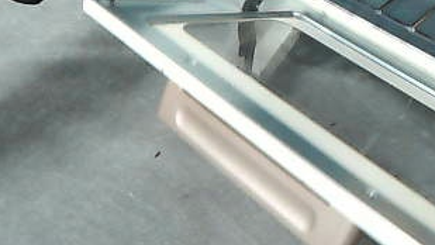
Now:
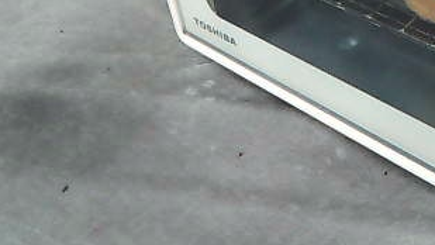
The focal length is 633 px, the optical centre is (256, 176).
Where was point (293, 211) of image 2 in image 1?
hidden
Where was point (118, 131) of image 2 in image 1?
hidden
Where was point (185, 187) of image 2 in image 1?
hidden
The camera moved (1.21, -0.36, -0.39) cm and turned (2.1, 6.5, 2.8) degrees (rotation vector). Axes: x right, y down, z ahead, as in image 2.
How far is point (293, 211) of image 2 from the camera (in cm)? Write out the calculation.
Match in image 1: hidden, so can't triangulate
Depth by eye ≈ 40.8 cm
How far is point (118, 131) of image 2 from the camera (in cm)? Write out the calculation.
Match in image 1: hidden, so can't triangulate
Depth by eye ≈ 47.0 cm
